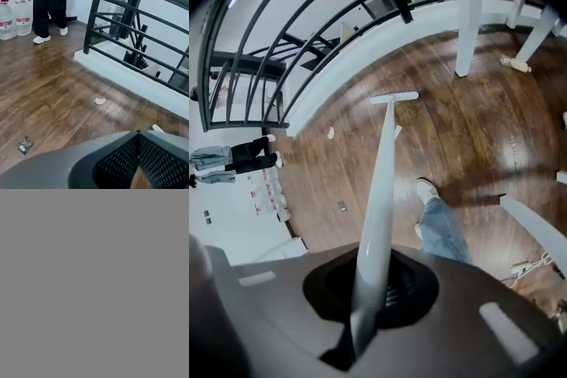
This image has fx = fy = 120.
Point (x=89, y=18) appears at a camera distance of 1.14 metres.
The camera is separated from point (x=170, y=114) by 1.06 metres.
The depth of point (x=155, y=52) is 4.44 metres.
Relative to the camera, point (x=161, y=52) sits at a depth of 4.32 metres.
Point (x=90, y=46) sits 1.34 metres from the camera.
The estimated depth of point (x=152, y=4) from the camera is 3.45 metres.
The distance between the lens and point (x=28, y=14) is 1.59 metres.
